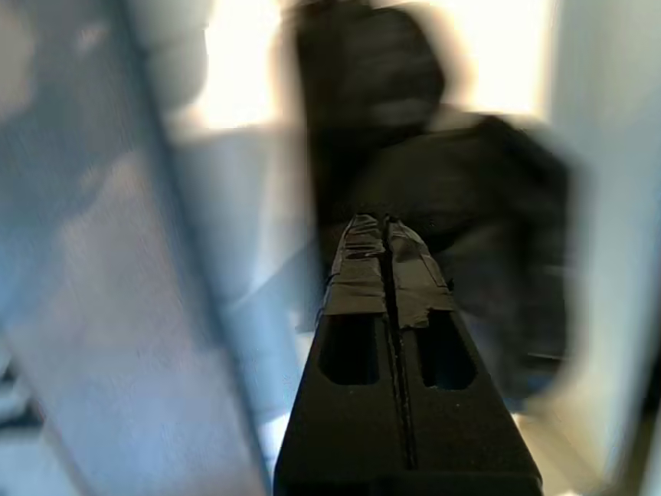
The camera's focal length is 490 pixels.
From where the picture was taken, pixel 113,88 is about 18.5 in away.
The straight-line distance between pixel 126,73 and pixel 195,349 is 13.0 in.
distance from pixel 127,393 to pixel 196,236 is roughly 9.1 in
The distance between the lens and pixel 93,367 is 23.1 in.
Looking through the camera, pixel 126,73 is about 18.4 in away.
